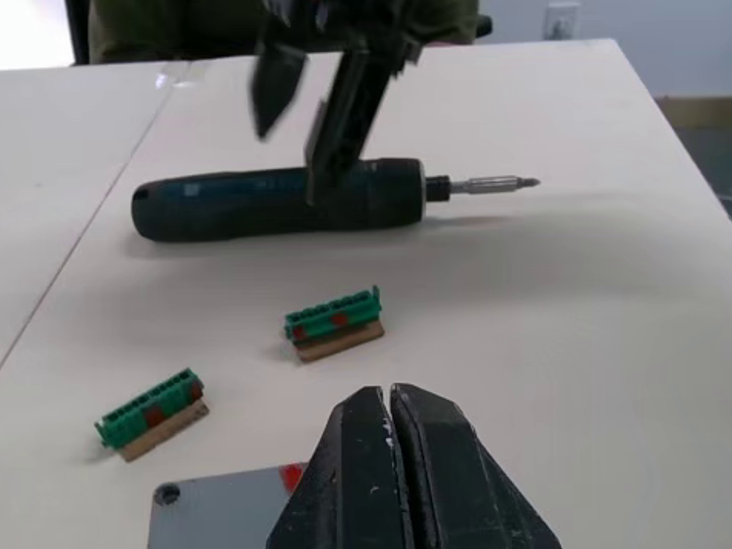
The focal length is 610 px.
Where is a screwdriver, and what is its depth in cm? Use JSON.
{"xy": [212, 206], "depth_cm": 35.2}
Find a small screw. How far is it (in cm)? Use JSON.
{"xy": [168, 491], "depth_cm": 18.1}
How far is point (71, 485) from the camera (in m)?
0.253
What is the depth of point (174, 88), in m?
0.562
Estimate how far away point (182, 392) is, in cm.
26.7
